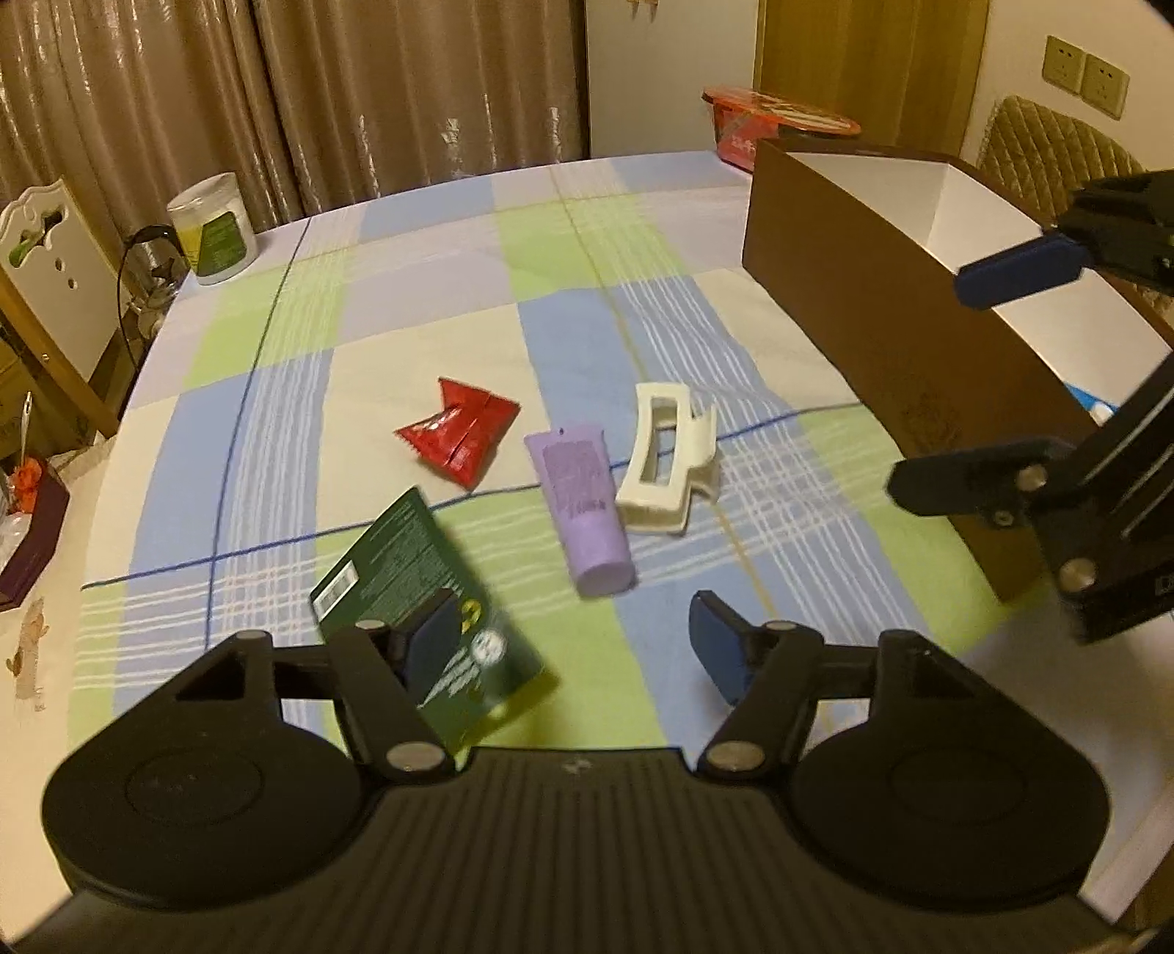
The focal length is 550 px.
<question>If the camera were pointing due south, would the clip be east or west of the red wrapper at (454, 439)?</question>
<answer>west</answer>
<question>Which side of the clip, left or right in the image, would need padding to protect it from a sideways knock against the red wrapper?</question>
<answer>left</answer>
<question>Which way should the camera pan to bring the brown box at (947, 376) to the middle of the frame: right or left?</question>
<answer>right</answer>
